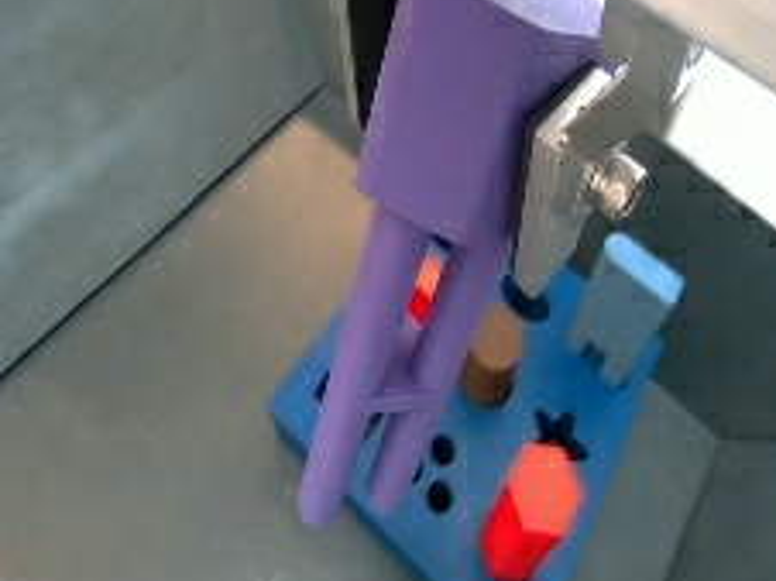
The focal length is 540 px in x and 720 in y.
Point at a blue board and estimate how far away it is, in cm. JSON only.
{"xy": [434, 534], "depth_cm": 37.2}
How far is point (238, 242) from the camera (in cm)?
52.0
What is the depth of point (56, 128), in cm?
46.3
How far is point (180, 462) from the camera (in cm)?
42.9
